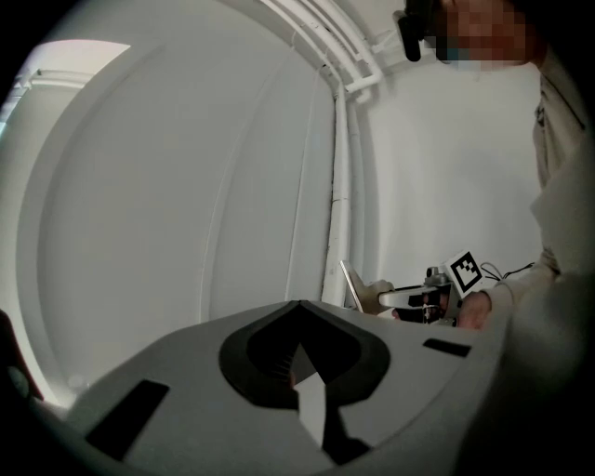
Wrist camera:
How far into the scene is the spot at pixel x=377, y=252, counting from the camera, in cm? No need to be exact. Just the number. 95
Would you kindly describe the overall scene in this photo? This is a wide fisheye view of a plain indoor space with pale walls and white pipes running along a corner and up near the ceiling. A person in light-coloured clothing is on the right, with their face blurred, and a hand is near a device carrying a white marker. A large grey piece with black parts fills the bottom of the view.
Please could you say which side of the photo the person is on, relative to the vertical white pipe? To the right of the pipe
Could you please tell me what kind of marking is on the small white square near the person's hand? A black-and-white square marker pattern
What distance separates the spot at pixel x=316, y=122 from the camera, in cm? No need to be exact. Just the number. 69
